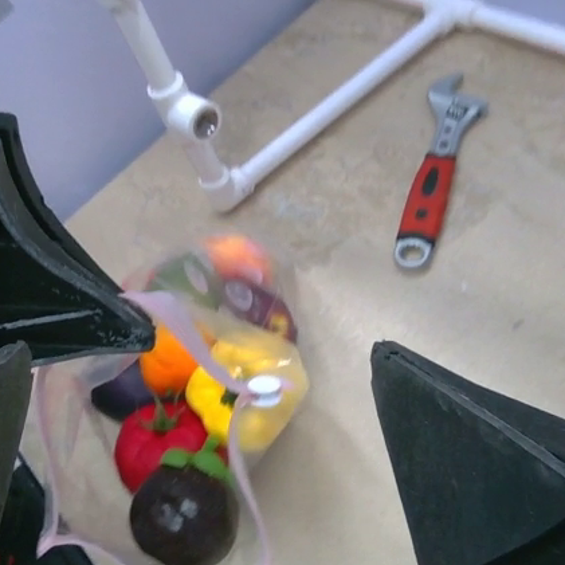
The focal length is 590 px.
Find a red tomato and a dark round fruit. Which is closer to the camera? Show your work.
Red tomato: at (163, 427), depth ≈ 39.8 cm
Dark round fruit: at (183, 505), depth ≈ 32.3 cm
Compare the depths: 32.3 < 39.8
Closer to the camera: dark round fruit
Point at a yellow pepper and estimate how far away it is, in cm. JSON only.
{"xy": [250, 357], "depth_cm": 40.0}
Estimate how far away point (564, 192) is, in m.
0.521
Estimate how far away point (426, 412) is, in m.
0.111
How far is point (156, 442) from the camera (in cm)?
39.3
